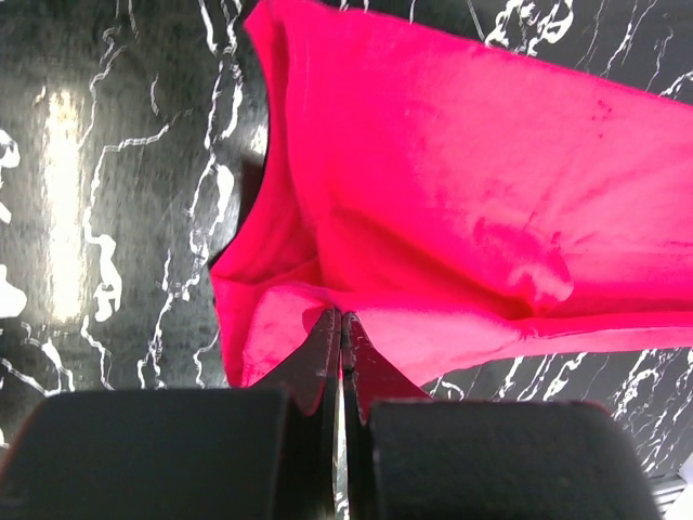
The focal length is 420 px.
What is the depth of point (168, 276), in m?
0.246
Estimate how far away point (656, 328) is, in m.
0.407
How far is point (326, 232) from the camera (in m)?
0.256
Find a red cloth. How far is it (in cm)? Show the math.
Pixel: (489, 200)
Endpoints: (452, 37), (452, 368)
Size in pixels = 368 - 37 = 331 px
True size ≈ 23.2 cm
Depth = focal length · true size / size in pixels = 420 · 23.2 / 331 = 29.4 cm
